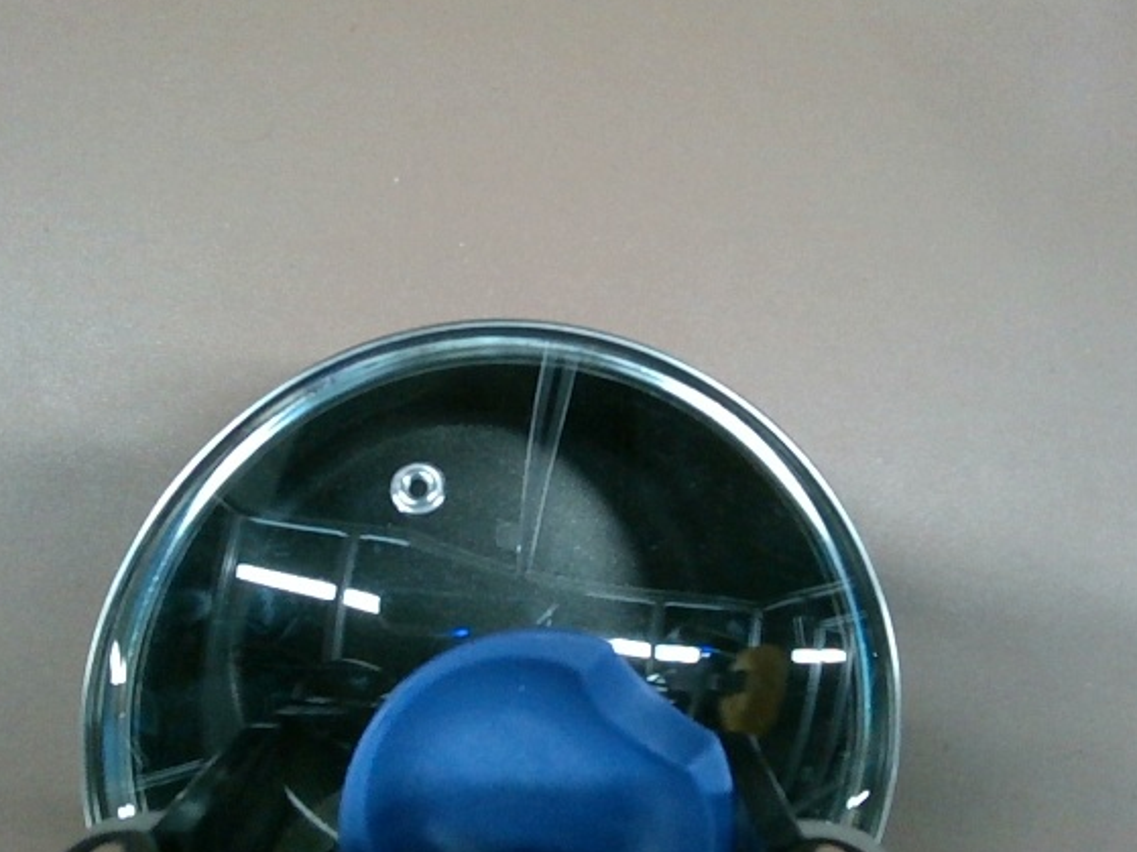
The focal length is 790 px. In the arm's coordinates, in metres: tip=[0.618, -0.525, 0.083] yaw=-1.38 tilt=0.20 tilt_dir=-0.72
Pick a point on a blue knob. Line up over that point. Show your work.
Blue knob: at (537, 802)
Spot straight below the gripper: (497, 780)
Error right in the image ≈ 0.002 m
Error up in the image ≈ 0.011 m (measured parallel to the ground, though from here the point appears below the landing spot)
Image right, in the arm's axes = (cos(yaw), sin(yaw)) = (cos(-1.38), sin(-1.38)) = (0.190, -0.982)
Image up, in the arm's axes = (-sin(yaw), cos(yaw)) = (0.982, 0.190)
Move = error right * image right + error up * image up = 0.002 * (0.190, -0.982) + 0.011 * (0.982, 0.190) = (0.011, 0.000) m
Goal = tip + move = (0.618, -0.525) + (0.011, 0.000) = (0.629, -0.525) m
Length of the move = sqrt(0.011^2 + 0.000^2) = 0.011 m
Lined up already (within 0.02 m)? 0.011 < 0.02, so yes
